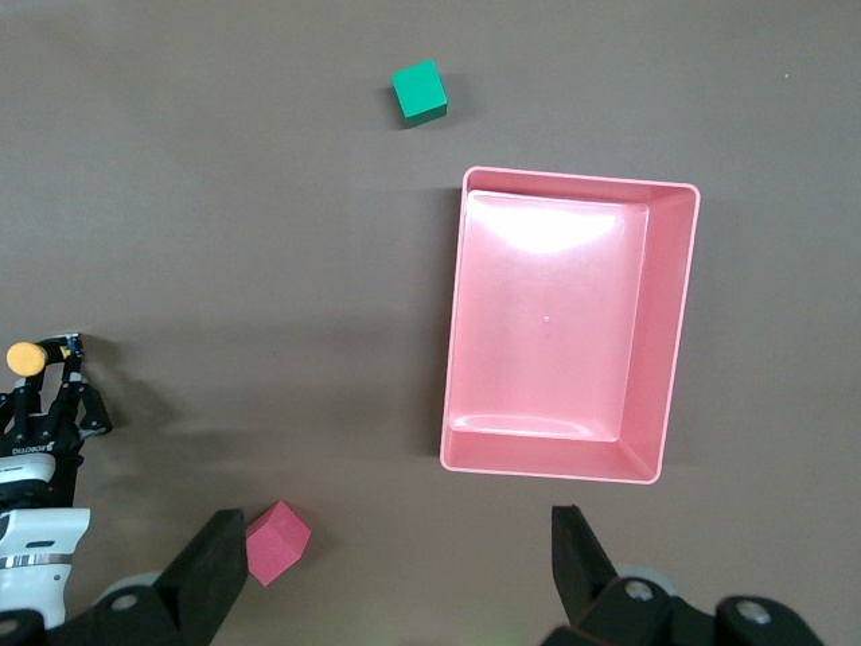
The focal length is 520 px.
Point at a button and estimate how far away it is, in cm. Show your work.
Pixel: (26, 357)
Opposite edges: (26, 342), (26, 376)
Span in the image = 376 − 342 = 34 px
Actual span ≈ 3.7 cm
Distance = focal length × actual span ÷ span in the image = 520 × 3.7 ÷ 34 = 56.6 cm
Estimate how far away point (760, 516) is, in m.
0.680
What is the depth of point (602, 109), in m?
0.610
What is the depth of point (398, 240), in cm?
63.4
